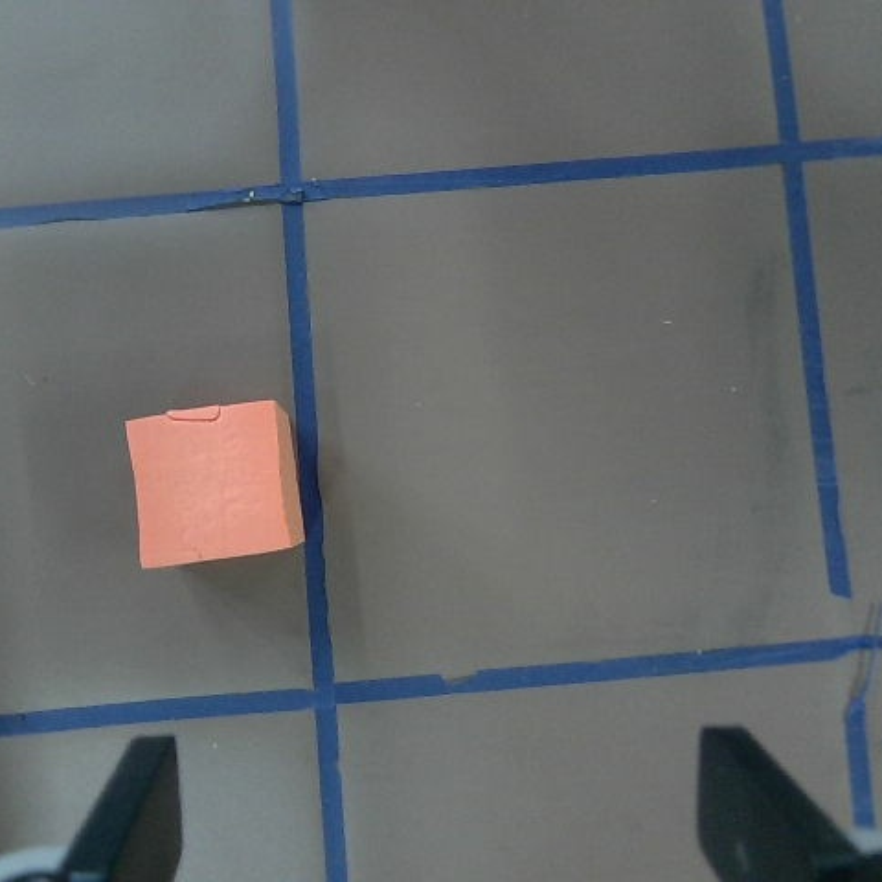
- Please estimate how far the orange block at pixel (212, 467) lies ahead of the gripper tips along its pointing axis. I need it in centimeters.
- The orange block at pixel (212, 467): 18.2 cm.
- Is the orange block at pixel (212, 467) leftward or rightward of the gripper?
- That's left.
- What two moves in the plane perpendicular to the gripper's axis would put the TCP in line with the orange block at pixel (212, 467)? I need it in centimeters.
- Go 7.6 cm left and 3.0 cm up.
